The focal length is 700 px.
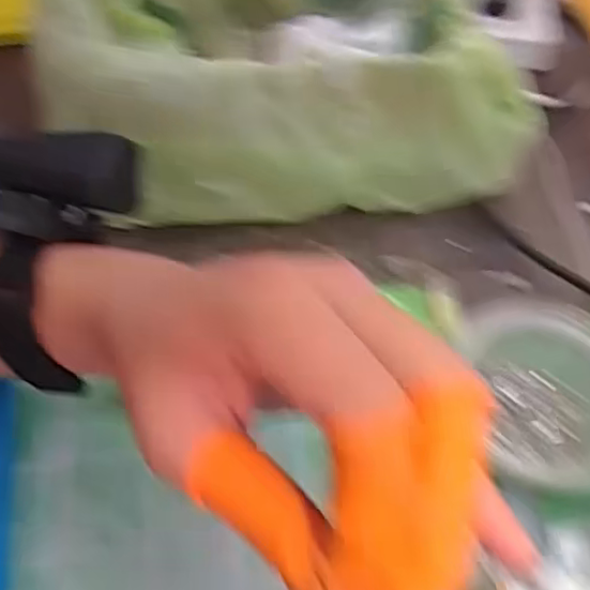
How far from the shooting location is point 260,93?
40.4 centimetres

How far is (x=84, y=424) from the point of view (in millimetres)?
367

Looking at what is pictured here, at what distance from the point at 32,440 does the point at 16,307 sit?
109mm

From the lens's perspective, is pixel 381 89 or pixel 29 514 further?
pixel 381 89

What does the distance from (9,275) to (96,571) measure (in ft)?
0.474

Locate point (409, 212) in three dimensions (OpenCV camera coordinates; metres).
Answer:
(0.076, -0.055, 0.460)

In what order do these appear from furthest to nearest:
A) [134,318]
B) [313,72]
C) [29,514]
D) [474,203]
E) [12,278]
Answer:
[474,203]
[313,72]
[29,514]
[12,278]
[134,318]

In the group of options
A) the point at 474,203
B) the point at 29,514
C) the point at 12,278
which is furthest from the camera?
the point at 474,203

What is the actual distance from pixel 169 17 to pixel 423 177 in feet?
0.660

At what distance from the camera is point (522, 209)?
46.0cm

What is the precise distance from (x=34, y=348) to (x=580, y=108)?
443 millimetres

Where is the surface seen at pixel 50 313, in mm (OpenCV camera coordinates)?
(-91, 7, 268)

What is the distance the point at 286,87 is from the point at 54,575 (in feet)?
0.906

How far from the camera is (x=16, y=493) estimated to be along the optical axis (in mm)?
341

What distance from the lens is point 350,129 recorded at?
0.423 metres

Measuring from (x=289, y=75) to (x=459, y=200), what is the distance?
142mm

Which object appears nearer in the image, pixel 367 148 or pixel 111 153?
pixel 111 153

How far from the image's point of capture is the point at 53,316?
0.879ft

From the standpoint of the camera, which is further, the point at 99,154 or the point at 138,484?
the point at 138,484

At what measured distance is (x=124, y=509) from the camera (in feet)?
1.126

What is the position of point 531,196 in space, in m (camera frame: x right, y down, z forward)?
(0.158, -0.066, 0.461)

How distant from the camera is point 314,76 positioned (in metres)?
0.397

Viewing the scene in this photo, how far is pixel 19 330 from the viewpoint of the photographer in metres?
0.279
